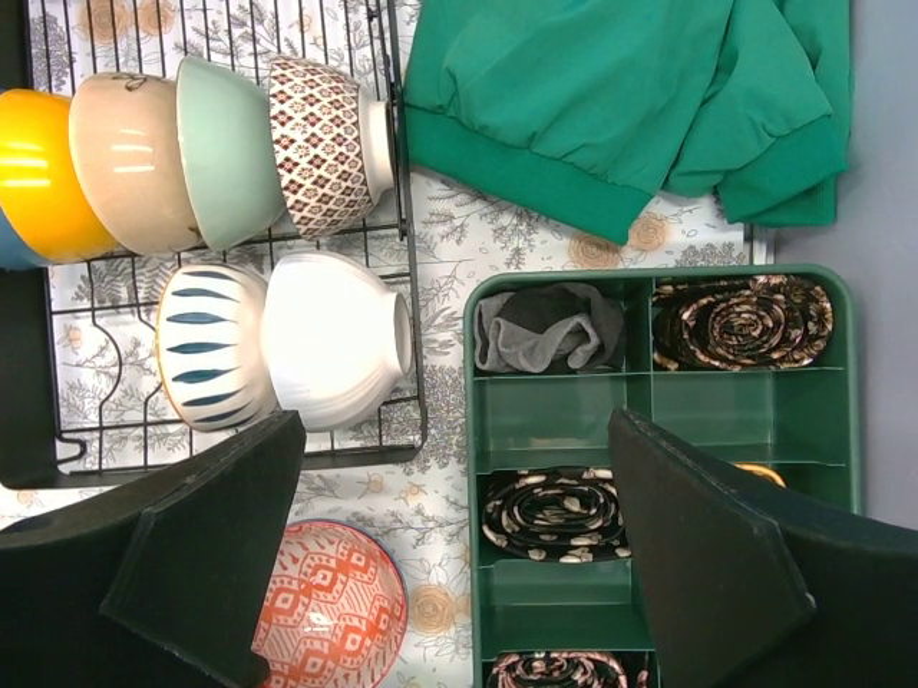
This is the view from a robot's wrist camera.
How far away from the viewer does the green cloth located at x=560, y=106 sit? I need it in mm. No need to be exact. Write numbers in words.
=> Three hundred sixty-eight millimetres.
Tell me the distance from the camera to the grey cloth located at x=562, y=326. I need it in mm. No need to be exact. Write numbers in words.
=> Three hundred fifty-six millimetres.
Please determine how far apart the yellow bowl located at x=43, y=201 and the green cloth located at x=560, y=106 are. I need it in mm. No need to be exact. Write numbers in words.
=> Three hundred twenty-six millimetres.
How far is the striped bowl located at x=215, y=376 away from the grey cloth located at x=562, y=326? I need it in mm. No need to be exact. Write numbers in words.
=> Two hundred ten millimetres.
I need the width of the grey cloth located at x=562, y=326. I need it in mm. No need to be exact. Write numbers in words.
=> Fifty-four millimetres.
